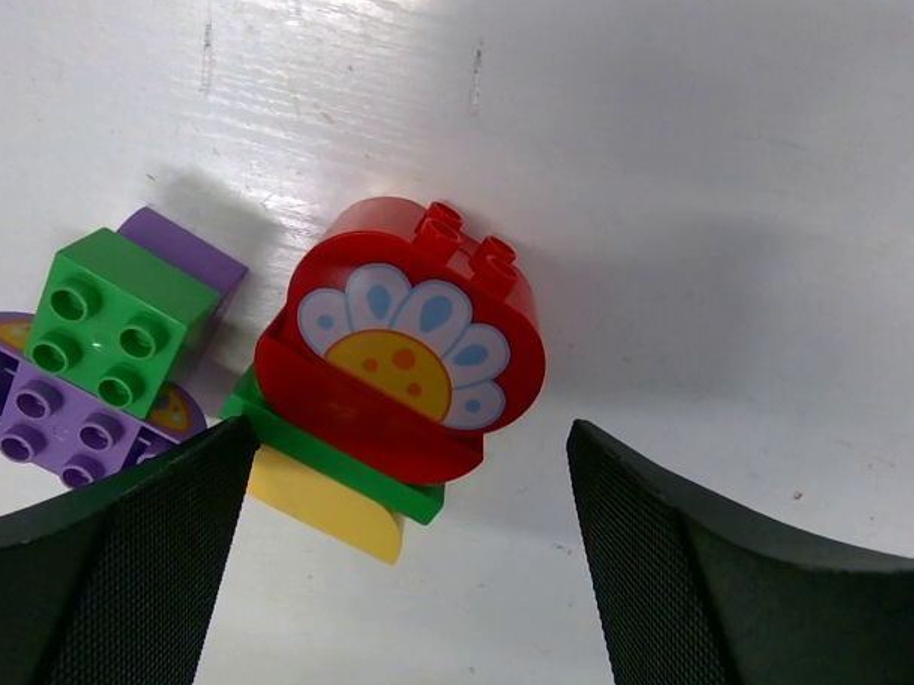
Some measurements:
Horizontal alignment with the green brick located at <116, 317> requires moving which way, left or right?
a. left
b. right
a
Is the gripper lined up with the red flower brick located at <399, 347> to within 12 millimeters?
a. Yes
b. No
b
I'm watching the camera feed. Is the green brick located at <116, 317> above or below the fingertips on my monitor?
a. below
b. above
b
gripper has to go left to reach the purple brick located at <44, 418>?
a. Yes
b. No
a
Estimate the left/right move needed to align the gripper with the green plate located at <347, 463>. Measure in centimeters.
Left by 1.6 centimeters
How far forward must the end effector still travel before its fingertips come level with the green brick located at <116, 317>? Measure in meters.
0.008 meters
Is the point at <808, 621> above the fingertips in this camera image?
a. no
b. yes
a
